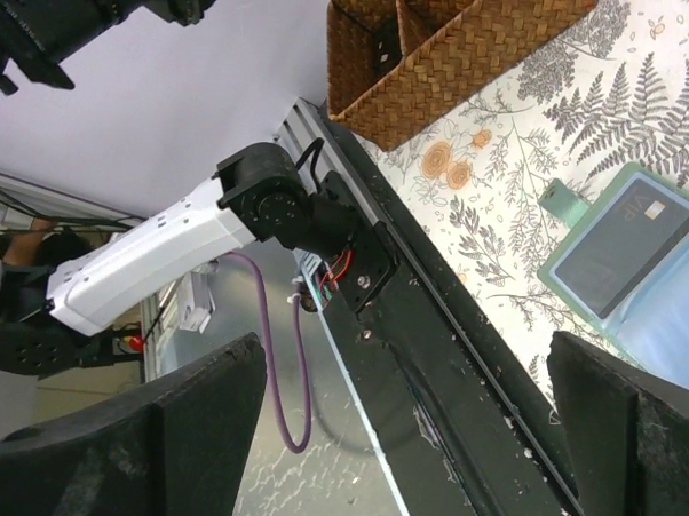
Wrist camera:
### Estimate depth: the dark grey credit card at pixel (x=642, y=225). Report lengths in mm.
320 mm

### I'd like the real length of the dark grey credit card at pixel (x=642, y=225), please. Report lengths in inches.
3.4 in

